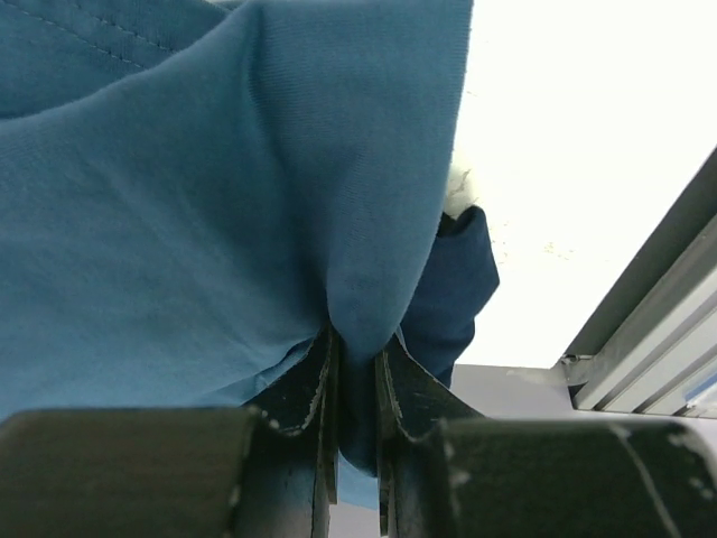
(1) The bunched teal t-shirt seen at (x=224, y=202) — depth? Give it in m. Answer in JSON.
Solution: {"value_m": 0.134}
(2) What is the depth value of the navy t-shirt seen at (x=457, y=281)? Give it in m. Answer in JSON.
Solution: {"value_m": 0.167}
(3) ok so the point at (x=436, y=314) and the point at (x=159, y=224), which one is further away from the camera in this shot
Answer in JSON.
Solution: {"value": "point at (x=436, y=314)"}
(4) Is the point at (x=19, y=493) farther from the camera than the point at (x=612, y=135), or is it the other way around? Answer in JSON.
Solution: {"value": "point at (x=612, y=135)"}
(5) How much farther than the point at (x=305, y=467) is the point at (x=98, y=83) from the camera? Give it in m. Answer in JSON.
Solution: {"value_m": 0.060}
